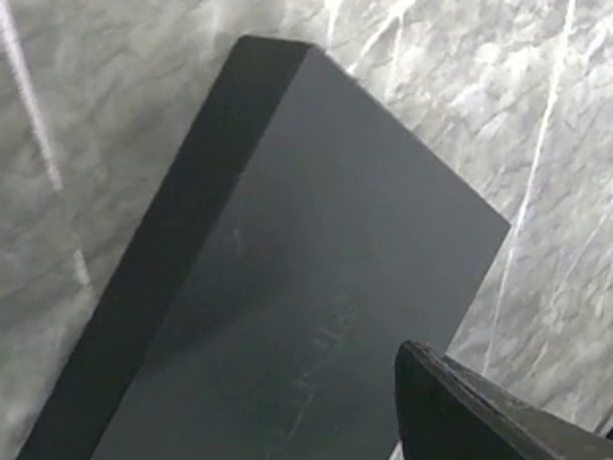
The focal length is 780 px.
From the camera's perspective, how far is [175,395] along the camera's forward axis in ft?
0.556

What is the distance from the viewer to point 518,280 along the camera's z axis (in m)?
0.297

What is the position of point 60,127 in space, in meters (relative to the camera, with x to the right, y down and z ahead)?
(-0.053, -0.022, 0.162)

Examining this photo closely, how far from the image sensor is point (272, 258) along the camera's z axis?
178 millimetres

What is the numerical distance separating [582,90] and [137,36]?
0.180 meters

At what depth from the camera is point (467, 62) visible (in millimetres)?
245

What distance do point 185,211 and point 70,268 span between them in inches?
1.17

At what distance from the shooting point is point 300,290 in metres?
0.187

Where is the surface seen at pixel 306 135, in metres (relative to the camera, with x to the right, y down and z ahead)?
(-0.001, -0.021, 0.176)

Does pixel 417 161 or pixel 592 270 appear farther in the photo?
pixel 592 270

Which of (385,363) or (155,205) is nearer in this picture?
(155,205)

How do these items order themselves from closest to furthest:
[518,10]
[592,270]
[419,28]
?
[419,28] < [518,10] < [592,270]

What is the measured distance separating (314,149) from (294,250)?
2.4 cm

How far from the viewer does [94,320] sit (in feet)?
0.580

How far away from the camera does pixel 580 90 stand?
0.289m

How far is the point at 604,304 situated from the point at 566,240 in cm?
5.1

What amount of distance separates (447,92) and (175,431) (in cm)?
13.3

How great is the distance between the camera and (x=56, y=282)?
171mm

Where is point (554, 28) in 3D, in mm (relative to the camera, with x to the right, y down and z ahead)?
(80, -66, 270)

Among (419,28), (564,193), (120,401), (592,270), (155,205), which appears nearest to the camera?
(120,401)

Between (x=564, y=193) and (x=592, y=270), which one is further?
(x=592, y=270)

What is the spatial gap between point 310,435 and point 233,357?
0.129ft

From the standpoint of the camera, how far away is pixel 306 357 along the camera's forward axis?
0.194 m
